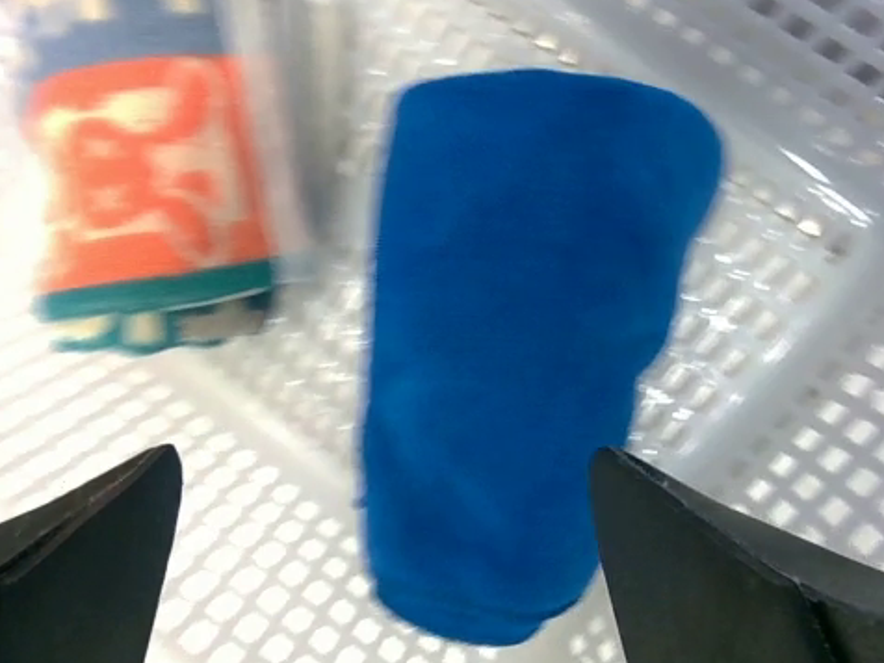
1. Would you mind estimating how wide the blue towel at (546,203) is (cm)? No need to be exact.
Roughly 8 centimeters.
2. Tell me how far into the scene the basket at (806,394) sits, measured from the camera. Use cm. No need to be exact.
It's roughly 23 centimeters from the lens.
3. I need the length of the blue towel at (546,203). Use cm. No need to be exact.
Roughly 18 centimeters at its longest.
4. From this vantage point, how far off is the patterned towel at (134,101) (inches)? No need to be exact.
About 8 inches from the camera.
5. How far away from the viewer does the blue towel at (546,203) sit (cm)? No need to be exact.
Roughly 21 centimeters.
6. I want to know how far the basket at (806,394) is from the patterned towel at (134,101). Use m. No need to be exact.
I'd say 0.23 meters.
